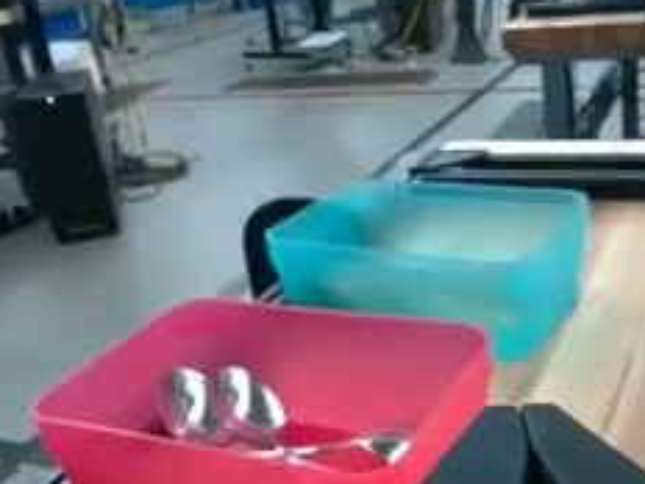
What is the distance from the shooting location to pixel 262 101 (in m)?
5.416

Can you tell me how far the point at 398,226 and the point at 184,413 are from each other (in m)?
0.270

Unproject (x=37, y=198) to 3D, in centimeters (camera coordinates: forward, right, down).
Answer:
(368.6, -108.5, -16.0)

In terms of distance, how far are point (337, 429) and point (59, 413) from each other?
0.139m

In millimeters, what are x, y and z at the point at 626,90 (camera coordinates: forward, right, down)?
(2619, 910, -453)

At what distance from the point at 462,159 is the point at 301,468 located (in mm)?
564

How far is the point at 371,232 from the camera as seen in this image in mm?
685

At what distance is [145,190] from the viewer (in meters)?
4.128

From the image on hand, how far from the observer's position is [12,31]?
162.19 inches

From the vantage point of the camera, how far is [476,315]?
1.742ft

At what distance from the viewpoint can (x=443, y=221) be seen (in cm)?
66.5

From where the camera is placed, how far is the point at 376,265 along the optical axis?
566 mm

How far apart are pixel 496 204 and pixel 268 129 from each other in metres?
4.259

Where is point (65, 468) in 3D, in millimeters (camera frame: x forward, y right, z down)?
(415, -113, 102)

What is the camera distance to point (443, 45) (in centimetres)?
582.2

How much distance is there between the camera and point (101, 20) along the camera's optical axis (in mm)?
5160

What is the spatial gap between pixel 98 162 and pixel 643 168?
10.129ft

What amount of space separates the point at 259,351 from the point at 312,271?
0.109 m
